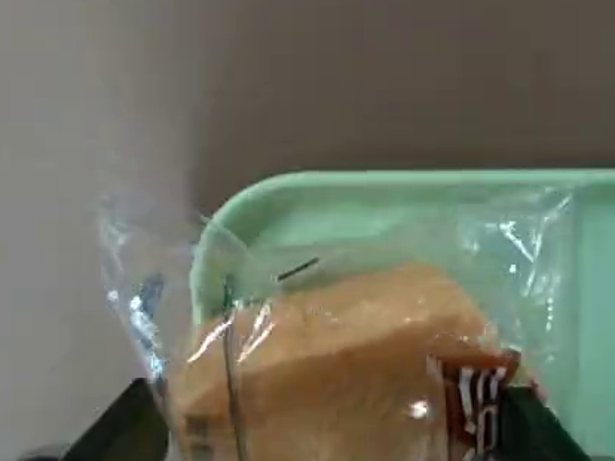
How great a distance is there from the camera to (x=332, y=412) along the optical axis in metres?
0.131

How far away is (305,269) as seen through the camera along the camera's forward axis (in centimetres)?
16.7

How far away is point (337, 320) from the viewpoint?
132mm

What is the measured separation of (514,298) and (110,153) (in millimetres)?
125

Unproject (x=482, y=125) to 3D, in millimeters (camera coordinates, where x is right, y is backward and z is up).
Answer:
(48, -154, 29)

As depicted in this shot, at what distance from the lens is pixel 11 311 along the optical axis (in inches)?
7.63

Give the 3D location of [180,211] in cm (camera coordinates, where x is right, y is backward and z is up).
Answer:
(-3.7, -17.5, 0.6)

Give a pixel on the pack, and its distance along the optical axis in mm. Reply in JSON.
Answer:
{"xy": [337, 400], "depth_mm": 130}

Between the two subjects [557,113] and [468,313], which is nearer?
[468,313]

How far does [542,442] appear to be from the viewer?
0.108m

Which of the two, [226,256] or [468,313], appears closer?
[468,313]

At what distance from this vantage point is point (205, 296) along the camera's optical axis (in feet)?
0.563

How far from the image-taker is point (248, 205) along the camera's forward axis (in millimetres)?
165

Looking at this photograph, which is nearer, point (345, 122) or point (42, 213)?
point (345, 122)

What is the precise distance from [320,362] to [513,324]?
69 mm

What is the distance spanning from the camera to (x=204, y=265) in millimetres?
169

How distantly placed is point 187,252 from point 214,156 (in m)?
0.029

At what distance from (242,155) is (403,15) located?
0.059 m
